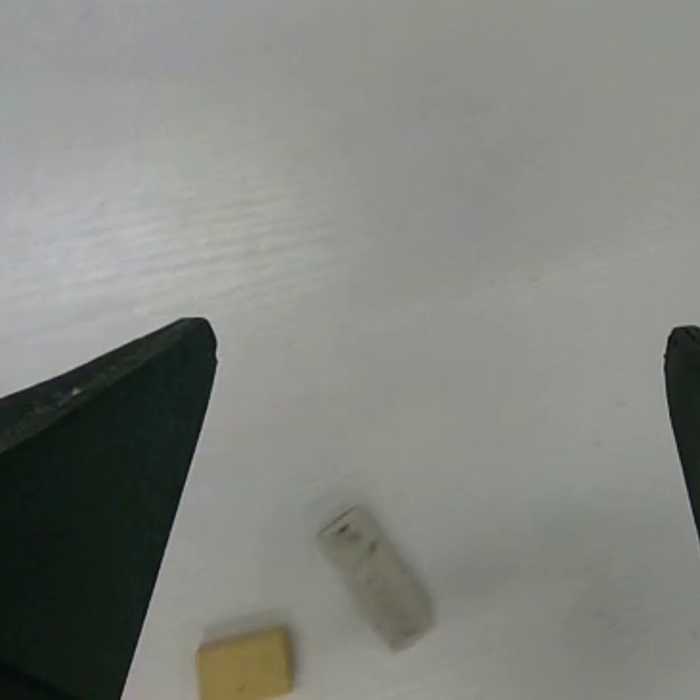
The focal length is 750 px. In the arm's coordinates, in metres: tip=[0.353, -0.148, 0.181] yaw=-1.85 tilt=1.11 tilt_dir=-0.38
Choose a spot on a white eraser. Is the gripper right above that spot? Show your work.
White eraser: pixel (379, 576)
Where the gripper would land: (373, 377)
Error right in the image: about 0.004 m
Error up in the image: about -0.078 m
Image right, in the arm's axes = (cos(yaw), sin(yaw)) = (cos(-1.85), sin(-1.85)) = (-0.276, -0.961)
Image up, in the arm's axes = (-sin(yaw), cos(yaw)) = (0.961, -0.276)
Move = error right * image right + error up * image up = 0.004 * (-0.276, -0.961) + (-0.078) * (0.961, -0.276) = (-0.076, 0.018) m
Target = tip + move = (0.353, -0.148) + (-0.076, 0.018) = (0.277, -0.130) m
Distance to move = sqrt((-0.076)^2 + 0.018^2) = 0.078 m
Lined up (within 0.02 m)? 0.078 >= 0.02, so no
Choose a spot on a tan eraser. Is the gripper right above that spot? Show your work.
Tan eraser: pixel (247, 666)
Where the gripper would land: (373, 377)
Error right in the image: about -0.044 m
Error up in the image: about -0.106 m
Image right, in the arm's axes = (cos(yaw), sin(yaw)) = (cos(-1.85), sin(-1.85)) = (-0.276, -0.961)
Image up, in the arm's axes = (-sin(yaw), cos(yaw)) = (0.961, -0.276)
Move = error right * image right + error up * image up = -0.044 * (-0.276, -0.961) + (-0.106) * (0.961, -0.276) = (-0.090, 0.072) m
Target = tip + move = (0.353, -0.148) + (-0.090, 0.072) = (0.263, -0.076) m
Distance to move = sqrt((-0.090)^2 + 0.072^2) = 0.115 m
Lined up (within 0.02 m)? 0.115 >= 0.02, so no
